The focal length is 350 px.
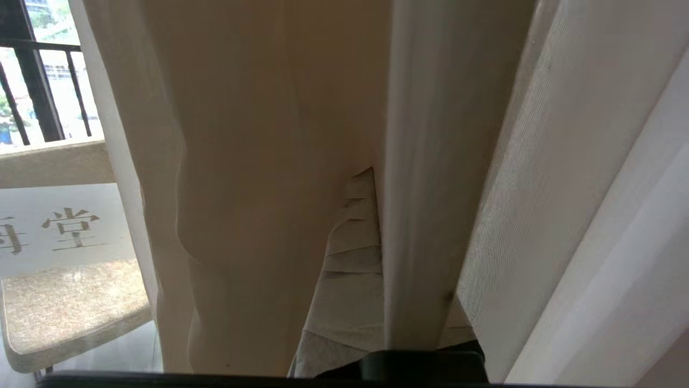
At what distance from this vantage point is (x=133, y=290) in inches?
47.22

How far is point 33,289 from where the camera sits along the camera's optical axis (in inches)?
45.60

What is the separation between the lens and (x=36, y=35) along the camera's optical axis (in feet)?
4.637

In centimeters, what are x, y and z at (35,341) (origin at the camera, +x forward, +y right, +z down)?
(100.4, -90.3, 40.0)

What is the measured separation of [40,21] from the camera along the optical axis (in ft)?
4.595

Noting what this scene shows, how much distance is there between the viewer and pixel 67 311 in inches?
43.31

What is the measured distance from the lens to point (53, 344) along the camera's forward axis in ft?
3.315

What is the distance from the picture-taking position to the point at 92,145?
50.20 inches

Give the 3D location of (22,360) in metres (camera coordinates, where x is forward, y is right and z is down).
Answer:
(0.982, -0.916, 0.444)

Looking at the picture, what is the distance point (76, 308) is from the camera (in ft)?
3.665

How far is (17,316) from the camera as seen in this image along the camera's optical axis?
3.485 ft

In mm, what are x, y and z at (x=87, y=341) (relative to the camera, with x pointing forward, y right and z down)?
(1060, -797, 424)
